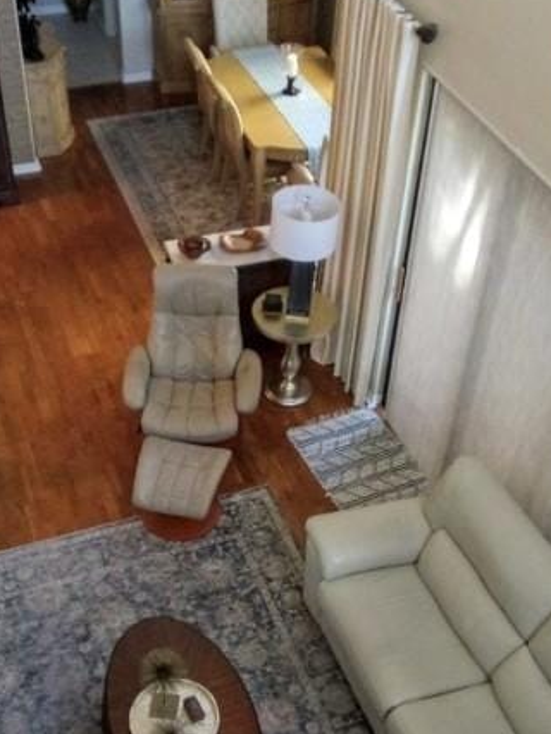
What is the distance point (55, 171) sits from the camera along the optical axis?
8716 millimetres

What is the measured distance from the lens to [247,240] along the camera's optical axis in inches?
262

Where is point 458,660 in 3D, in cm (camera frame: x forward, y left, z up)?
(450, -82, -132)

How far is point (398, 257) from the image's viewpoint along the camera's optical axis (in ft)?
19.0

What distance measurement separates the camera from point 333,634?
4.77 m

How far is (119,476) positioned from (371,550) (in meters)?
1.72

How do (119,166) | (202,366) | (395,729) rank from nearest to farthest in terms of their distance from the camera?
(395,729), (202,366), (119,166)

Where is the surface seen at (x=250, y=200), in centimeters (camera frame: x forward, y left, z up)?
(811, 20, 130)

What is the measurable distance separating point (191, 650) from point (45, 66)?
225 inches

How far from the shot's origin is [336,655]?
485cm

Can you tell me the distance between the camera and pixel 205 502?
17.5 ft

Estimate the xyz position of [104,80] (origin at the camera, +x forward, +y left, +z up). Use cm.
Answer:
(1005, 167, 277)

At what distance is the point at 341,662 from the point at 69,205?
4.87 metres

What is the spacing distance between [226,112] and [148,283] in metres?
1.61

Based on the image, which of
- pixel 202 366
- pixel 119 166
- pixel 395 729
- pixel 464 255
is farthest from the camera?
pixel 119 166

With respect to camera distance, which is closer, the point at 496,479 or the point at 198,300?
the point at 496,479

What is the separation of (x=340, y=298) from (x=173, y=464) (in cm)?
162

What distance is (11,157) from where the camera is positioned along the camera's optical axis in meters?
8.32

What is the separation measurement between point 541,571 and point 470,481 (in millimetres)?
577

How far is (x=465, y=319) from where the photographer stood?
5.22 m

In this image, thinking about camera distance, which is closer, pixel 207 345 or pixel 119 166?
pixel 207 345

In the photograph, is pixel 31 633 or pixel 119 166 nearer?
pixel 31 633

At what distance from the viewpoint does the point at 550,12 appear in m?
4.01
